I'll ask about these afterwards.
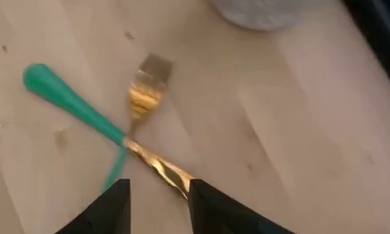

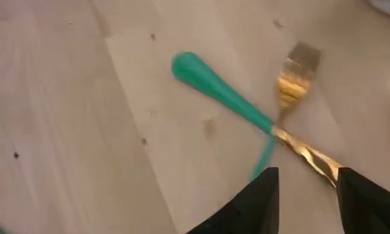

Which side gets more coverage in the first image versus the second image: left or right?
right

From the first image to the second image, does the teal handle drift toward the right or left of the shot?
right

